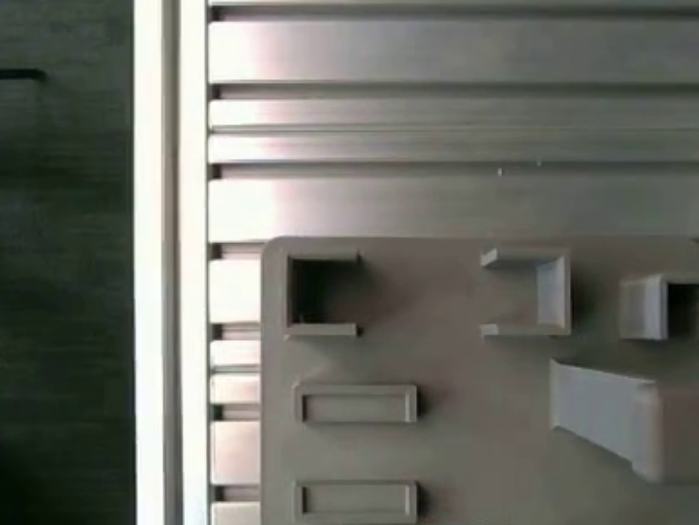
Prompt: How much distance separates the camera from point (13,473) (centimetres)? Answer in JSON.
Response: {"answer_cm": 119.4}

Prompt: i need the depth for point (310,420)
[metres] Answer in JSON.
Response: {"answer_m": 0.342}

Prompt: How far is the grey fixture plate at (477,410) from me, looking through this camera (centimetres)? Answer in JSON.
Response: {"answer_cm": 34.3}

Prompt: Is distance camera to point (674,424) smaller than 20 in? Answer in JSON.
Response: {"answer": true}

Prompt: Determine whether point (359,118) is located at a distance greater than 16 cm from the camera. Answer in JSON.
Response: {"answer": true}

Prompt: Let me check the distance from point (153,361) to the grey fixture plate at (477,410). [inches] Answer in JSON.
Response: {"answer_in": 6.3}

